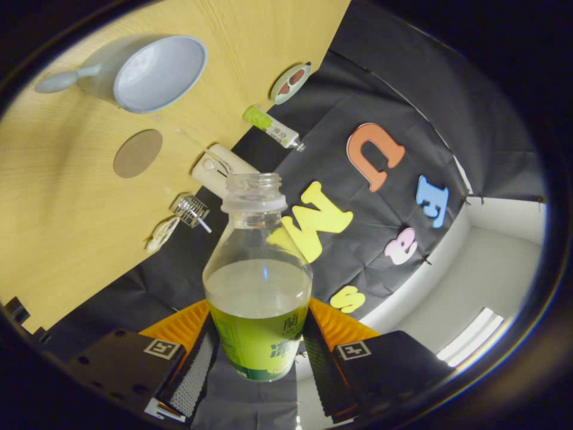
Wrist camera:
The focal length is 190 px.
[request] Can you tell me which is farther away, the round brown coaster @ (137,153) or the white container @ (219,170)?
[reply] white container
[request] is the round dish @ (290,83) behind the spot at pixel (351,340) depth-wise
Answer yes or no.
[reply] yes
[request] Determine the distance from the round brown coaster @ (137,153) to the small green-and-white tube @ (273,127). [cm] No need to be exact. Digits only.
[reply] 37
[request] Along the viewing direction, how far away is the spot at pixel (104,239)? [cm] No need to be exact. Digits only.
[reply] 31
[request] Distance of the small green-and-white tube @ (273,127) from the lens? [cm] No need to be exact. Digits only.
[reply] 49
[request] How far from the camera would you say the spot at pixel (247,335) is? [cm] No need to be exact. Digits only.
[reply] 8
